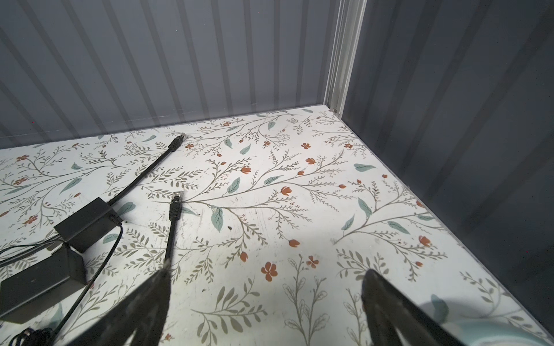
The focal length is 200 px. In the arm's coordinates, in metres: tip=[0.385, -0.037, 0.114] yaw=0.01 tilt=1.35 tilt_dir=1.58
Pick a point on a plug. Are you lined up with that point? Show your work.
Plug: pixel (177, 196)
Spot straight below the gripper: (267, 338)
Gap right in the picture ~ -0.124 m
Gap up in the picture ~ 0.147 m
Picture right, in the arm's axes = (cos(yaw), sin(yaw)) = (cos(0.01), sin(0.01)) = (1.000, 0.010)
Picture up, in the arm's axes = (-sin(yaw), cos(yaw)) = (-0.010, 1.000)
Move = gap right * picture right + gap up * picture up = -0.124 * (1.000, 0.010) + 0.147 * (-0.010, 1.000) = (-0.125, 0.146) m
New position = tip + move = (0.385, -0.037) + (-0.125, 0.146) = (0.260, 0.109) m
Distance to move = sqrt((-0.125)**2 + 0.146**2) = 0.192 m
Lined up (within 0.02 m)? 0.192 >= 0.02, so no
